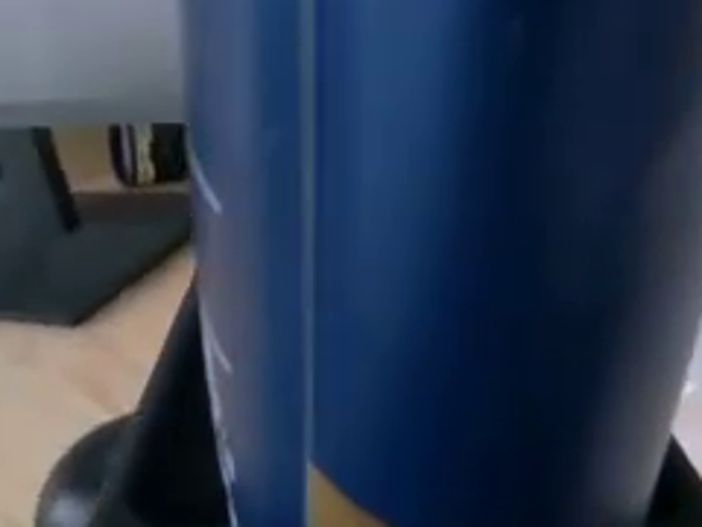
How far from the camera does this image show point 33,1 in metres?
0.549

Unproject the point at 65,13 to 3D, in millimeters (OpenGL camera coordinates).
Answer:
(-163, 143, -539)

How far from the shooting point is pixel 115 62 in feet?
1.737

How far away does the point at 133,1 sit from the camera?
512 millimetres

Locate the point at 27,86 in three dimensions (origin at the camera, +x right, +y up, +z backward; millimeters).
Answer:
(-196, 107, -569)

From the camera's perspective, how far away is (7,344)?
545 mm

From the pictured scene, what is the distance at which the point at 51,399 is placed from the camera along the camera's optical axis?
481 mm

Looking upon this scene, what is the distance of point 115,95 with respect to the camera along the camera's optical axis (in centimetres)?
53.6

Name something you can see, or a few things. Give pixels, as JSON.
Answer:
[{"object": "tube", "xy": [498, 188]}]

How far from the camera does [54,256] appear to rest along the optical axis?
2.030 ft

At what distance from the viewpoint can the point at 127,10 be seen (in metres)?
0.517
